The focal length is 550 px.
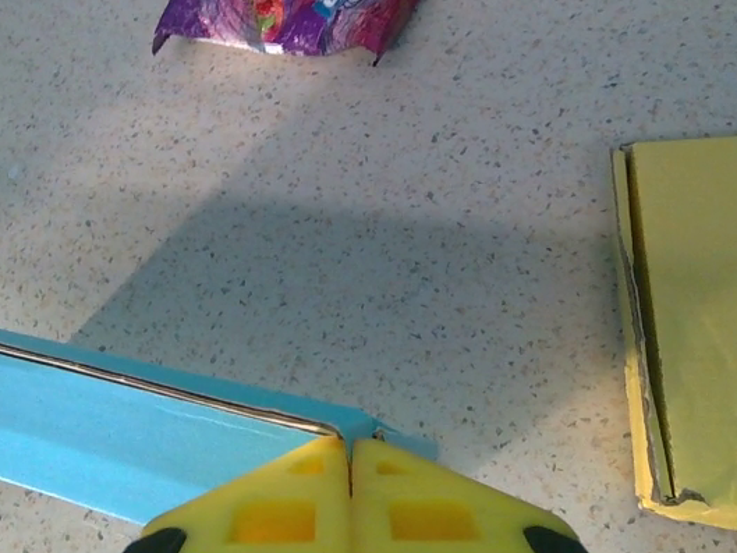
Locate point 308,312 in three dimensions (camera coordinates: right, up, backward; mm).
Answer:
(-28, -17, -257)

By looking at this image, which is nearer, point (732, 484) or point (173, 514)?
point (173, 514)

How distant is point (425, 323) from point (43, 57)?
0.310 meters

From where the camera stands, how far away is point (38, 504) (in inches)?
9.91

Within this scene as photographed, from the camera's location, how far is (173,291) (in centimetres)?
27.4

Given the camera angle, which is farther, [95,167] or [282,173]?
[95,167]

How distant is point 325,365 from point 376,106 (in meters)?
0.137

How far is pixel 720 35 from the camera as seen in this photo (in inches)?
10.26

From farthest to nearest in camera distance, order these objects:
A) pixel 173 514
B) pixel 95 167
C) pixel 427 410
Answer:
pixel 95 167 → pixel 427 410 → pixel 173 514

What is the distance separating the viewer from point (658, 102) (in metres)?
0.256

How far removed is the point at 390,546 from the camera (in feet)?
0.200

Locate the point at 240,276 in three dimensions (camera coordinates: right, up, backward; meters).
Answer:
(-0.064, 0.000, -0.269)

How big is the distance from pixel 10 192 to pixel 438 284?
0.261 metres

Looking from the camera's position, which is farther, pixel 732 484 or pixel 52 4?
pixel 52 4

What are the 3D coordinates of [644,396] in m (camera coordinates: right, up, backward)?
(0.093, -0.040, -0.188)

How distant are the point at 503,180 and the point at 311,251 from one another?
0.097 metres

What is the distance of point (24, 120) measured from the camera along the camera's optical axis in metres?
0.332

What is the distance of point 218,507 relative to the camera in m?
0.068

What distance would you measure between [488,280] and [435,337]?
1.37 inches

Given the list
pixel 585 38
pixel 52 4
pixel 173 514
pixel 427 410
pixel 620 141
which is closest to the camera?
pixel 173 514

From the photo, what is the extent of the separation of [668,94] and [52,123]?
0.343 meters

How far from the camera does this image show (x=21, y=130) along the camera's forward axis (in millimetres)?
330

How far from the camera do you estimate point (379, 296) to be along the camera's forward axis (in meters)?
0.253
